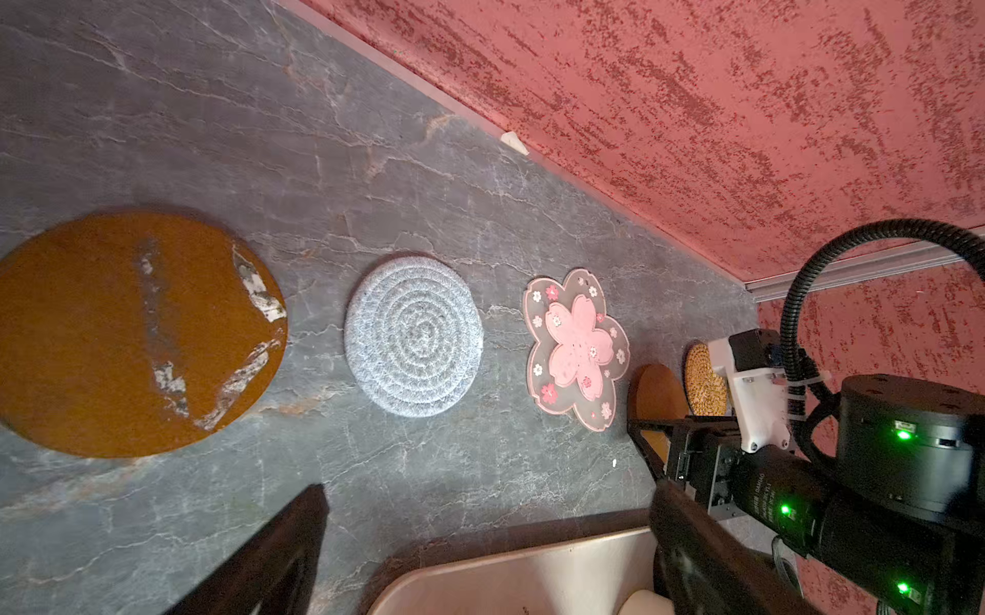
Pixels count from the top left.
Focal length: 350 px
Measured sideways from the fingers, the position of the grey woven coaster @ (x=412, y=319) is fifty-four millimetres to the left.
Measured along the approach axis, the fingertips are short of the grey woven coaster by one hundred fifty-three millimetres.
